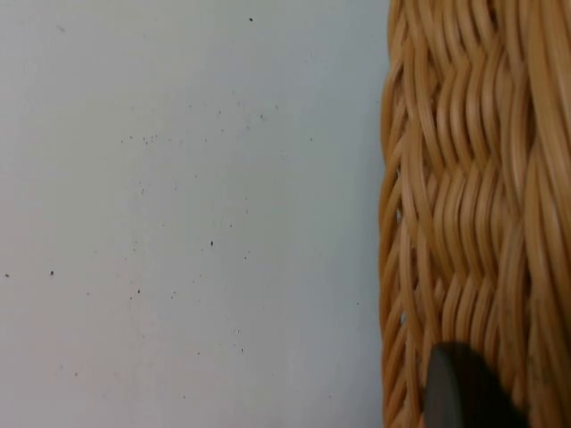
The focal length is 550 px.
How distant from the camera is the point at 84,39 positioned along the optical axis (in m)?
0.207

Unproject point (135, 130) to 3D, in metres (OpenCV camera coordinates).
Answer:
(-0.061, -0.037, 0.218)

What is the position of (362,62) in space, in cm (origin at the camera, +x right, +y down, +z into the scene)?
(3.9, -8.5, 29.0)

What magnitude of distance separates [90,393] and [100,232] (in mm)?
60

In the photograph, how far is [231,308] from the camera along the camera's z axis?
9.41 inches

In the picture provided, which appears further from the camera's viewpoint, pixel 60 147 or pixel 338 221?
pixel 338 221

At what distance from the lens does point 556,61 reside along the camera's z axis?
98 millimetres

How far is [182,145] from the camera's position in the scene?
229 mm

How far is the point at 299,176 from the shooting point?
26.4cm

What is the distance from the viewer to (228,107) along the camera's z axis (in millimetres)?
242

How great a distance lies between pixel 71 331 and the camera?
0.664 feet

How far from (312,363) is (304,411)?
22mm

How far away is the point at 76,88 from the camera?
20.5 centimetres

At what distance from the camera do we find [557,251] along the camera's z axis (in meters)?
0.096

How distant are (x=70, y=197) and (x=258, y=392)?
117mm

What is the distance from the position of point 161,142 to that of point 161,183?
0.017 metres

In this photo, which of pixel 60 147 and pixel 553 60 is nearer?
pixel 553 60

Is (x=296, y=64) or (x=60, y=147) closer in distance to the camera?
(x=60, y=147)

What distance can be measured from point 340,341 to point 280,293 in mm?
45

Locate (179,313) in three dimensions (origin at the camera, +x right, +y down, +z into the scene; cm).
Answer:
(-4.5, 3.7, 22.6)

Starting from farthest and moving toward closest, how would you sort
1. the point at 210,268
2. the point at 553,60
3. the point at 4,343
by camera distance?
the point at 210,268, the point at 4,343, the point at 553,60

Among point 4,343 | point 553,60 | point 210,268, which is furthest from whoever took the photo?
point 210,268
